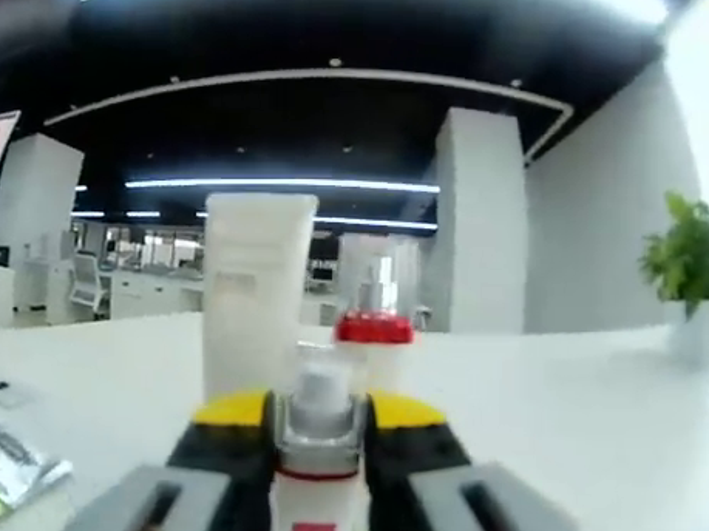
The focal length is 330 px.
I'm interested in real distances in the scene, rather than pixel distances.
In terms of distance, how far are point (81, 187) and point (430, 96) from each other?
5814mm

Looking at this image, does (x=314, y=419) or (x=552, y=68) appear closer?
(x=314, y=419)

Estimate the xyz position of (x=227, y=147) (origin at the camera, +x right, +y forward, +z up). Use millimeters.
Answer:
(-1675, 3912, 1591)

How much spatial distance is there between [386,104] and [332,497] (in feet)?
10.807

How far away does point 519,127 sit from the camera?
9.797 ft

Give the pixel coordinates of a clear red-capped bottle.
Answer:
(374, 343)

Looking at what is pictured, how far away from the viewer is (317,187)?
491.8 centimetres

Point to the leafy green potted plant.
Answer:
(698, 266)

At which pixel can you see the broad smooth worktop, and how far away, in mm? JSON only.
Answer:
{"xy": [567, 412], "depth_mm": 305}

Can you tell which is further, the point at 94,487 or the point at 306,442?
the point at 94,487

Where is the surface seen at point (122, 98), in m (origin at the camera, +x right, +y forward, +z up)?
(-2.432, 2.468, 1.803)

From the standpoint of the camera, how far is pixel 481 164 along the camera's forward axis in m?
2.685

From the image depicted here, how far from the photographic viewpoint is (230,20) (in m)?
1.779

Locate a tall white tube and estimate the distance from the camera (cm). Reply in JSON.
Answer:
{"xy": [258, 292], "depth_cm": 14.8}

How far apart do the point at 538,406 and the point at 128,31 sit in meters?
3.174

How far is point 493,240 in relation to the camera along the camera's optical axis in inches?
103.81

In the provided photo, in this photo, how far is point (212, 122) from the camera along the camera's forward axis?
10.738 feet

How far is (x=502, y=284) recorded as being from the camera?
102.71 inches

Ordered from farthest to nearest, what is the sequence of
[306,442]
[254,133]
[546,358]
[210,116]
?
[254,133] → [210,116] → [546,358] → [306,442]

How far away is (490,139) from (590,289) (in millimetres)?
1654

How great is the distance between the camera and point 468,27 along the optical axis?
1800 millimetres
